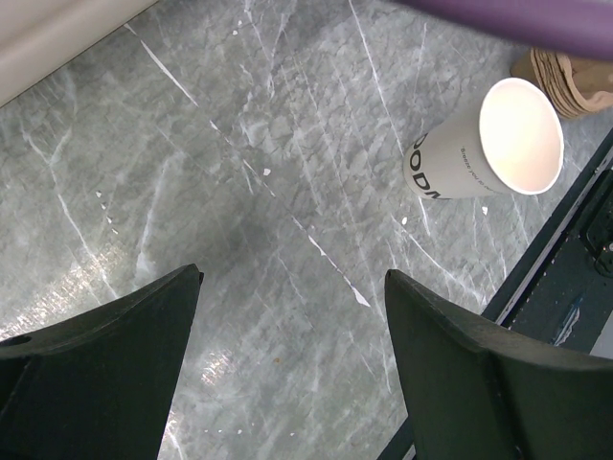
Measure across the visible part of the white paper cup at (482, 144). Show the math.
Actual span: about 7.6 cm
Opposite edges: (480, 99), (485, 195)
Span in pixels = sqrt((485 - 480)^2 + (195 - 99)^2) = 96 px
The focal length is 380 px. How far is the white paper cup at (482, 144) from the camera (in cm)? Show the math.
Depth = focal length * actual span / span in pixels = 380 * 7.6 / 96 = 30.1 cm
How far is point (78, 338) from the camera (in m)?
0.078
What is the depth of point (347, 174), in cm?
34.5
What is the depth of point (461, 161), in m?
0.288
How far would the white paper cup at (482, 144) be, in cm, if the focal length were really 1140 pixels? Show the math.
Depth = focal length * actual span / span in pixels = 1140 * 7.6 / 96 = 90.2 cm
